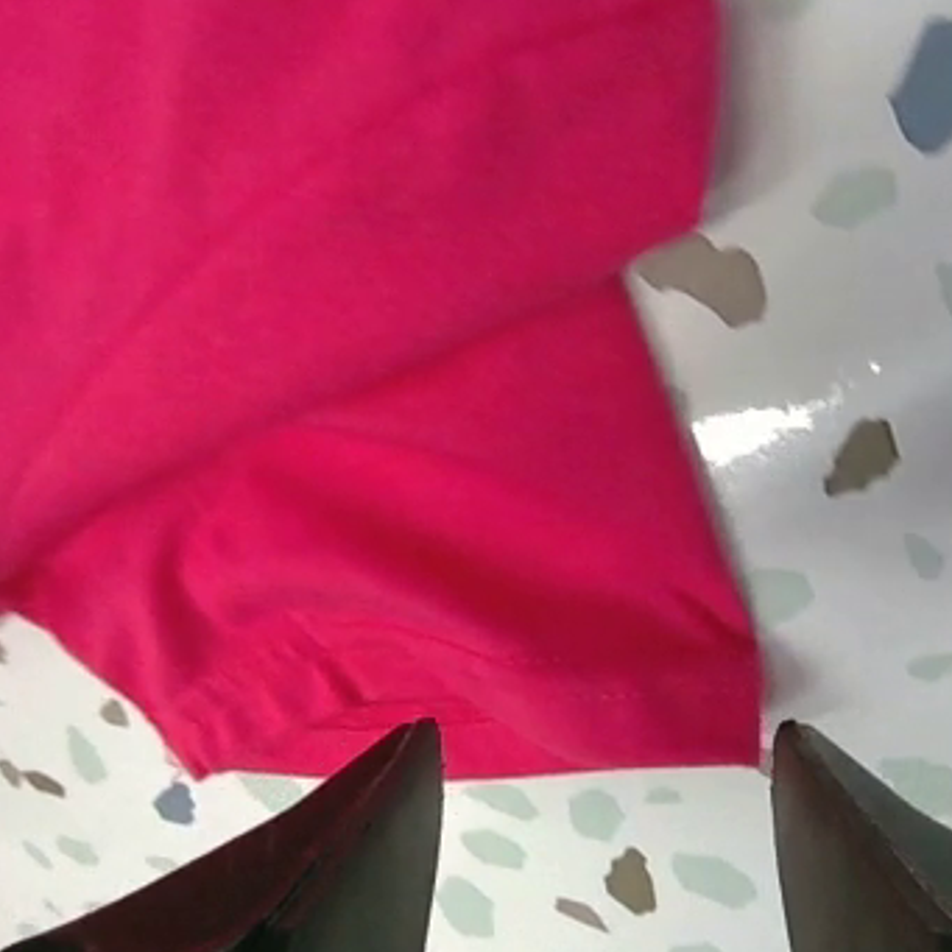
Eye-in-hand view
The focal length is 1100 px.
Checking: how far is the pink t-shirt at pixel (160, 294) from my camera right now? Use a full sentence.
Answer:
The pink t-shirt at pixel (160, 294) sits 17.9 centimeters from the camera.
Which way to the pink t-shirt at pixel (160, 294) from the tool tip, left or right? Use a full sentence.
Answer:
Relative to the end effector, the pink t-shirt at pixel (160, 294) falls on the left.
